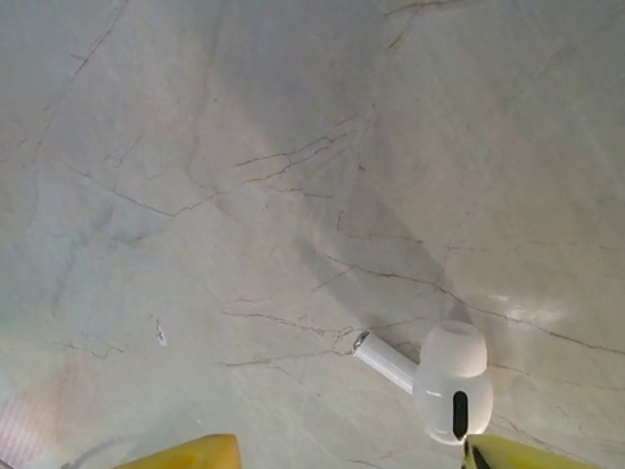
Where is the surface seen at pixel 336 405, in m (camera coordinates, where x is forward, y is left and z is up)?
(0.137, -0.006, -0.045)

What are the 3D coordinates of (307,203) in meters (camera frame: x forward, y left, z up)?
(0.119, 0.001, 0.007)

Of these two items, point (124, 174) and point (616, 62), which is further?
point (124, 174)

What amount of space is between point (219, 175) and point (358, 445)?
0.079 metres

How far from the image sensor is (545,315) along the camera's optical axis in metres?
0.090

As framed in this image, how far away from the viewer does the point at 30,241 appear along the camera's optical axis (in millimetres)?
239

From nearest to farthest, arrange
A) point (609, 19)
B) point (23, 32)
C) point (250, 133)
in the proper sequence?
point (609, 19) < point (250, 133) < point (23, 32)

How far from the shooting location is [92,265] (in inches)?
8.08

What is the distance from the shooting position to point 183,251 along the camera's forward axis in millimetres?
160

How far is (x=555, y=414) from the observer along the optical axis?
95mm

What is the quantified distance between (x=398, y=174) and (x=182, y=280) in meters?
0.091

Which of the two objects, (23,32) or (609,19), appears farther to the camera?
(23,32)

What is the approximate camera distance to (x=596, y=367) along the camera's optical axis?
0.285ft

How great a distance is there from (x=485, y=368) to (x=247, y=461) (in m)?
0.111

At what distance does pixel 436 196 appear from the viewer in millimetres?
97

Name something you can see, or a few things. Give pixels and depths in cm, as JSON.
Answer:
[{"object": "loose earbud", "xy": [445, 380], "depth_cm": 9.9}]

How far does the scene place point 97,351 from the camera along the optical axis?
9.25 inches

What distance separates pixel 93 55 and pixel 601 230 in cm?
13.9
